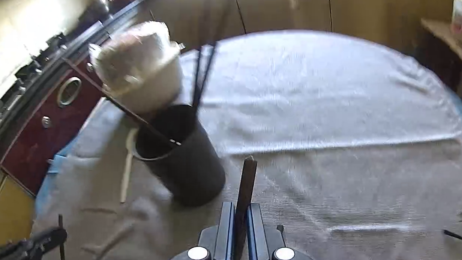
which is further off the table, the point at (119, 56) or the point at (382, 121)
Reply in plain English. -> The one that's higher is the point at (119, 56).
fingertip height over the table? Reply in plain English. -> The fingertips are 119mm off the table.
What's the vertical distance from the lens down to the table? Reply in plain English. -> The camera is 237mm above the table.
